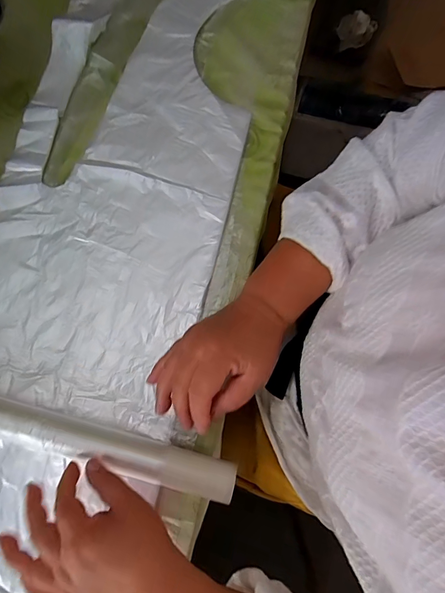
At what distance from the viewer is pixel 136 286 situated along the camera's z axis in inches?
17.24

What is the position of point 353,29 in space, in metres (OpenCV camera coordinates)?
(0.296, -0.614, 0.845)

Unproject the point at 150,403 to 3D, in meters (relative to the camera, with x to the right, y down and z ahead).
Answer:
(-0.086, 0.125, 0.413)

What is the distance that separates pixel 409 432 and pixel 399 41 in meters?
0.97

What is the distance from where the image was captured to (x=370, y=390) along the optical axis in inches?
9.61

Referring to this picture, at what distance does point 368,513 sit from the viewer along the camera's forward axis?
24.1cm

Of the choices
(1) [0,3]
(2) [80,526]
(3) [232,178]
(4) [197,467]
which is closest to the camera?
(2) [80,526]

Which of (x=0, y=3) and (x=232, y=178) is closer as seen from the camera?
(x=232, y=178)

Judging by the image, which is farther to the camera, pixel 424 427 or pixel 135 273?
pixel 135 273

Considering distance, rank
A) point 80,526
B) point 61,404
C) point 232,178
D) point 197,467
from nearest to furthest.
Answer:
point 80,526
point 197,467
point 61,404
point 232,178

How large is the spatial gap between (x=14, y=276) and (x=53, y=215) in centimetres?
9.2

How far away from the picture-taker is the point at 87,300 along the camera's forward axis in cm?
43.5

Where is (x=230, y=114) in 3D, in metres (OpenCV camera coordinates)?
(0.008, -0.238, 0.475)

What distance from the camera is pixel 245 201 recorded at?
17.90 inches

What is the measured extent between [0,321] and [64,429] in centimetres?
16.1

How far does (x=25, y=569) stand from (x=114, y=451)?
0.12 m

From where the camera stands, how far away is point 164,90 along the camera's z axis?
1.597 feet

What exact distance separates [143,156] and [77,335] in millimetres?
247

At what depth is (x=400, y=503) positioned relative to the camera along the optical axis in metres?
0.22

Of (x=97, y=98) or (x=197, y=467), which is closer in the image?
(x=197, y=467)

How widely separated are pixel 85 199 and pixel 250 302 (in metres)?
0.26

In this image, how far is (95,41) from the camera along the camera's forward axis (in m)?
0.51

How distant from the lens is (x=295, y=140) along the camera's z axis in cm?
94.0
